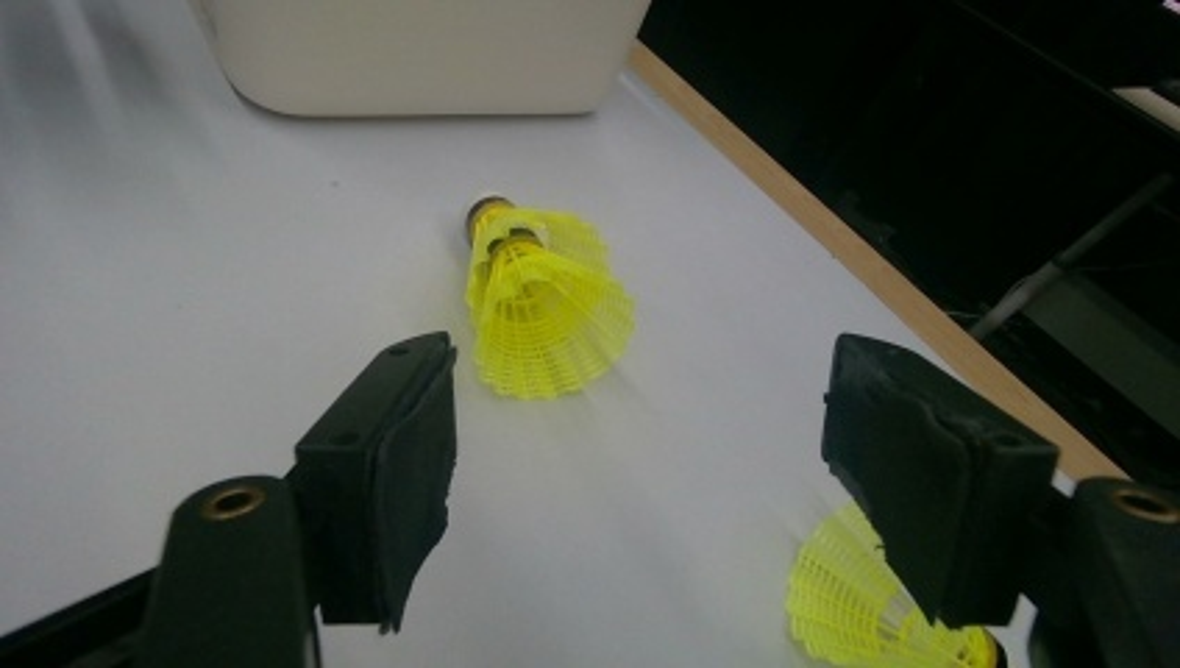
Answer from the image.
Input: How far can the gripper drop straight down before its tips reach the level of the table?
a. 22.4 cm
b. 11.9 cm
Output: b.
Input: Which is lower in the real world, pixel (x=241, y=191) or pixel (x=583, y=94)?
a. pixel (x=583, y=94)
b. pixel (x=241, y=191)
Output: b.
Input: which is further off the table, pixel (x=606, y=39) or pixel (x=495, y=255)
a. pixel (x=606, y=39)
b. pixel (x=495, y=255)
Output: a.
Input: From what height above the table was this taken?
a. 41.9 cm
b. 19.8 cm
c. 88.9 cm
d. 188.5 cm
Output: b.
